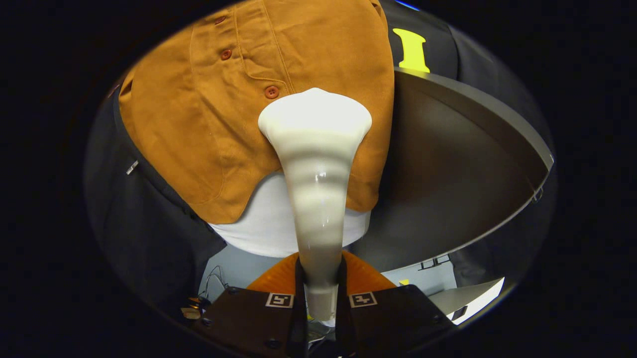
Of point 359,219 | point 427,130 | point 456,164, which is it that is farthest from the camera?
point 359,219

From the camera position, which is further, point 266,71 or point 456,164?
point 266,71

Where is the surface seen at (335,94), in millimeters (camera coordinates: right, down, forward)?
(12, -105, 139)

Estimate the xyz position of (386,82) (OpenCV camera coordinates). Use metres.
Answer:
(0.065, -0.119, 0.123)

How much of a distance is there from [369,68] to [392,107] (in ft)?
0.188

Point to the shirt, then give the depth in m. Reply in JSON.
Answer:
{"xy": [259, 99], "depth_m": 0.135}

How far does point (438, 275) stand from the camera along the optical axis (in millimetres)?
823

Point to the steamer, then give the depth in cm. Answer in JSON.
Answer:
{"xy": [316, 164], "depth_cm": 11.9}

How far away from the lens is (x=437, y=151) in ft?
0.320

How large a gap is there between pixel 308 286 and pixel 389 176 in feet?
0.603

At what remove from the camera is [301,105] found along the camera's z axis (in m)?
0.131

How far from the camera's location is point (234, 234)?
0.278 m

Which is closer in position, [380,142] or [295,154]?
[295,154]

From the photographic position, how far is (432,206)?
0.115 meters

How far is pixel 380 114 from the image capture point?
0.498ft

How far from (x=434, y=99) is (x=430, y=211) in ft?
0.344

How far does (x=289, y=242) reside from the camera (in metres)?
0.296

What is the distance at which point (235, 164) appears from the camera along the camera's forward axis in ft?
0.624

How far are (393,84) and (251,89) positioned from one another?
0.475ft
